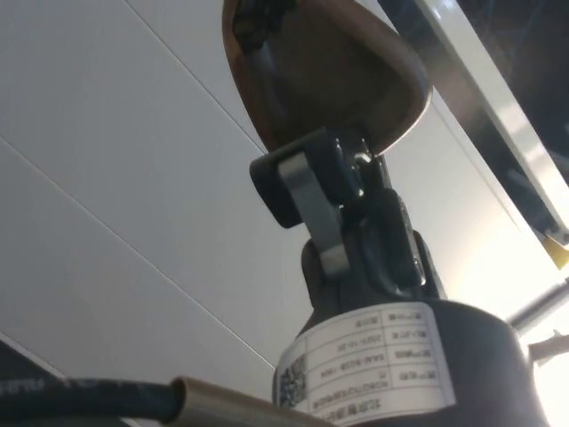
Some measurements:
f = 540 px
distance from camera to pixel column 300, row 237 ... 1.31 m.
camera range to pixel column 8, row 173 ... 1.19 m.
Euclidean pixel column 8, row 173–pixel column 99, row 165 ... 0.19 m.
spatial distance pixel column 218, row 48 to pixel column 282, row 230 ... 0.44 m.
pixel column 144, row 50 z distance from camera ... 1.12 m.
